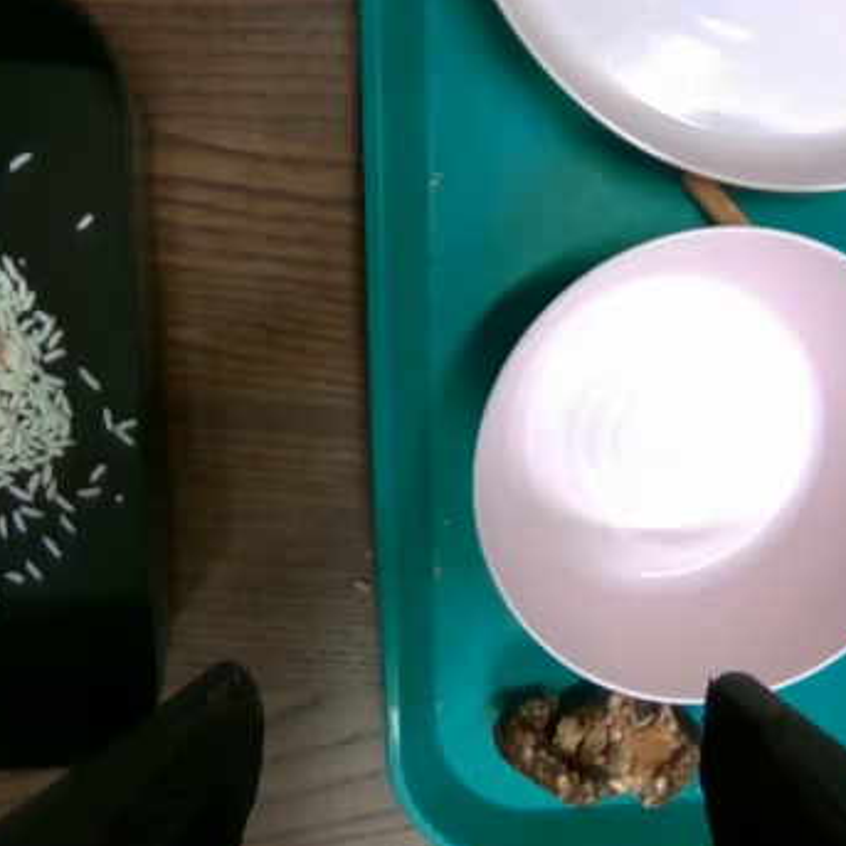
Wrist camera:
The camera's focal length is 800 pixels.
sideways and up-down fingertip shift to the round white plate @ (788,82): right by 3.2 inches and up by 2.3 inches
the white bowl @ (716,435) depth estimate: 8.9 inches
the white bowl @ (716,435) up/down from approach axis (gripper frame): down by 1.2 inches
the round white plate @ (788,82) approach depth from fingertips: 6.5 inches
